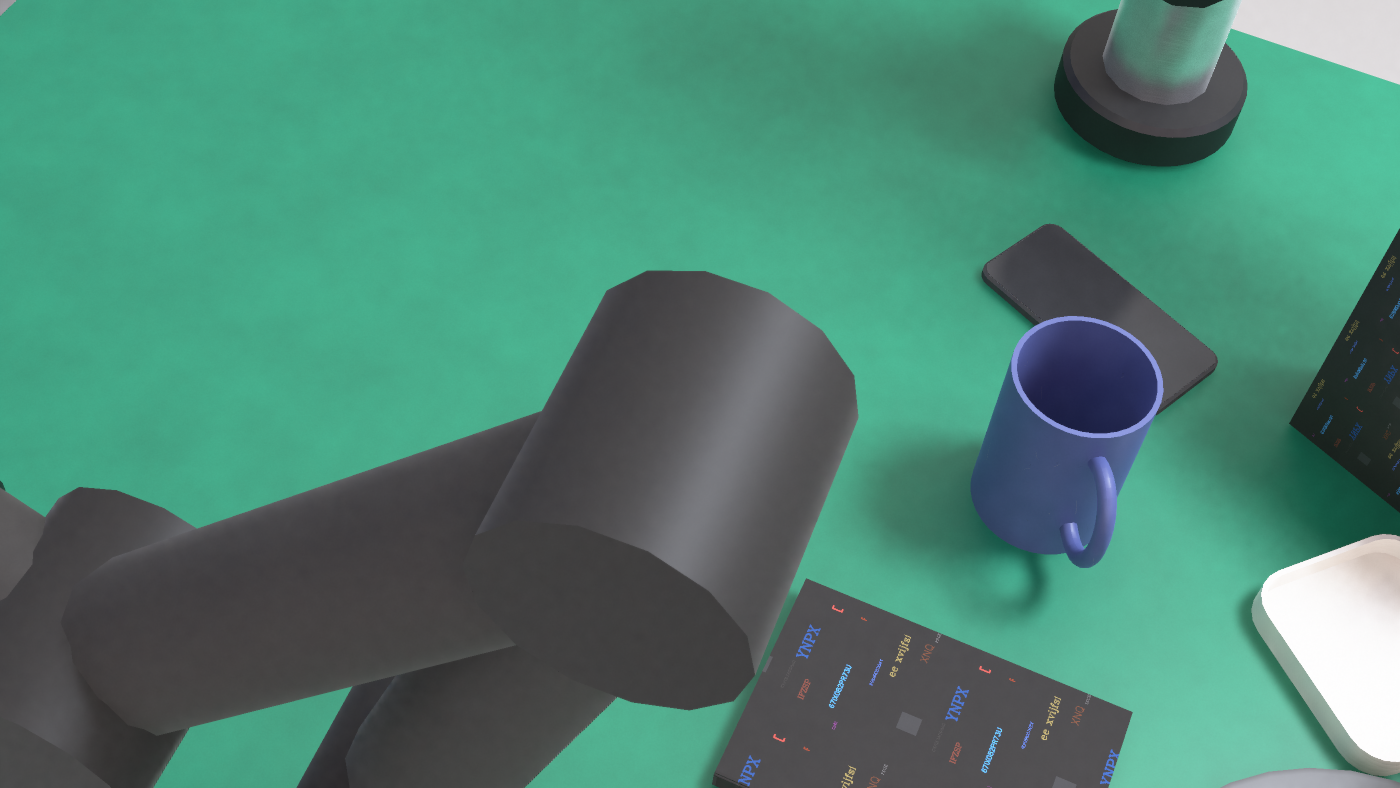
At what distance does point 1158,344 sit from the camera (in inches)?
43.68

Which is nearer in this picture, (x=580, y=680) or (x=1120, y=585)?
(x=580, y=680)

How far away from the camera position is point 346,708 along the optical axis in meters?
0.776

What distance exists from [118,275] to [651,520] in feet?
2.353

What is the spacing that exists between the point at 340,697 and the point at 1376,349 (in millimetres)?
590

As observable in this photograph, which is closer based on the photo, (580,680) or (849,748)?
(580,680)

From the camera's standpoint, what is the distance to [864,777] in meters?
0.921

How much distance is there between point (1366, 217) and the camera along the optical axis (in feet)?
3.928

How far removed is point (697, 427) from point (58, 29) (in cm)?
87.9

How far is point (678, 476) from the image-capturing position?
479mm

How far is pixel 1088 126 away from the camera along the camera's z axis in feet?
3.957

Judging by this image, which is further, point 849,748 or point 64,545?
point 849,748

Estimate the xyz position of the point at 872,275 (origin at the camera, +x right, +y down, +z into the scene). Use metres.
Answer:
(0.107, -0.074, 1.137)

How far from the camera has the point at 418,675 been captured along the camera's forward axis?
0.648 m

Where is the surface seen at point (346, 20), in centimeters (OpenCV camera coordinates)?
(-24.0, -25.4, 124.0)

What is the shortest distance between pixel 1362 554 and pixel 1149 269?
22.8cm

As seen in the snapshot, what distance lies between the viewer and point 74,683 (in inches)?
24.53
